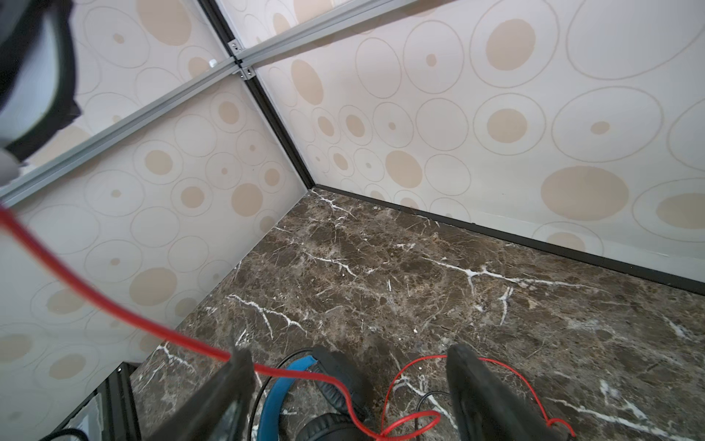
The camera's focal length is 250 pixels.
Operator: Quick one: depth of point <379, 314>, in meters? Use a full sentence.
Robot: The distance between the lens and point <379, 314> is 0.489 m.
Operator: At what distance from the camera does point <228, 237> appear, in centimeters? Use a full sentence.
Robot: The estimated depth of point <228, 237> from the camera is 79.7 cm.
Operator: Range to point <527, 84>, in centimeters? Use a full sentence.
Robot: The camera is separated from point <527, 84> by 34.5 cm.
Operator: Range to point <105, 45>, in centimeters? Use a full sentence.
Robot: From where the picture was taken, point <105, 45> is about 52.4 cm away.
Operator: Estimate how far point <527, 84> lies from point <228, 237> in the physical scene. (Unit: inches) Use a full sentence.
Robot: The distance of point <228, 237> from point <527, 84> is about 32.3 in.
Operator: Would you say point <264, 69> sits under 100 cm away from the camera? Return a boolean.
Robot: true
